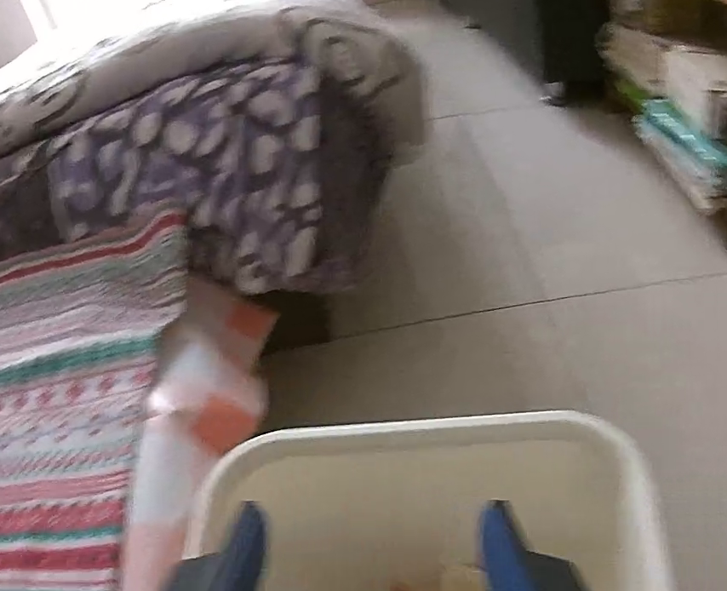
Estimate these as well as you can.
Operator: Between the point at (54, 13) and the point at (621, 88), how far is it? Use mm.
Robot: 2576
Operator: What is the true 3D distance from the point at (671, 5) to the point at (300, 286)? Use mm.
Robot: 831
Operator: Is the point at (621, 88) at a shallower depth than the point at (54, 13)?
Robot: yes
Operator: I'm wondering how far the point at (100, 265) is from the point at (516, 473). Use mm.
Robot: 400
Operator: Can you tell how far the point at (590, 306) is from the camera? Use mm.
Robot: 635
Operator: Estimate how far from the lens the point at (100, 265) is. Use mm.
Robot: 450
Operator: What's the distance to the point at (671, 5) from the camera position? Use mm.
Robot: 719
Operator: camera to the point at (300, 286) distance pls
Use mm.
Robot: 503
